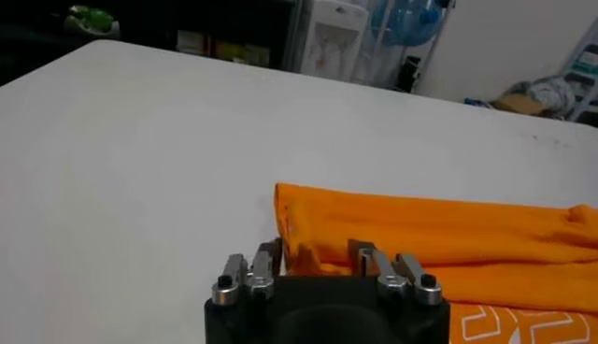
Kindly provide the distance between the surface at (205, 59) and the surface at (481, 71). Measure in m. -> About 2.29 m.
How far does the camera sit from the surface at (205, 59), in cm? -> About 58 cm.
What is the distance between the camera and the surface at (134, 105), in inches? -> About 15 in.
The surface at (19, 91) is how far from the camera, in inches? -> About 14 in.
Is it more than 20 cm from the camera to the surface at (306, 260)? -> Yep.
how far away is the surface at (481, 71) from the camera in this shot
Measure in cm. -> About 223 cm.
